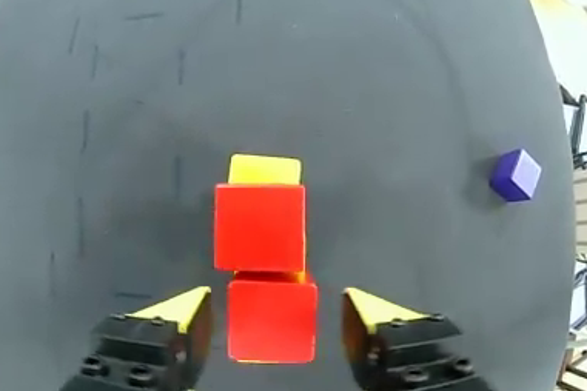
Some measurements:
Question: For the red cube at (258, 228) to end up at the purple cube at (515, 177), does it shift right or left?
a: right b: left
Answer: a: right

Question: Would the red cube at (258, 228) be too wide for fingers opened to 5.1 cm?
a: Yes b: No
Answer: b: No

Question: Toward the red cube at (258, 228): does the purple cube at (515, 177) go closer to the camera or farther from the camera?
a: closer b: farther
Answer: a: closer

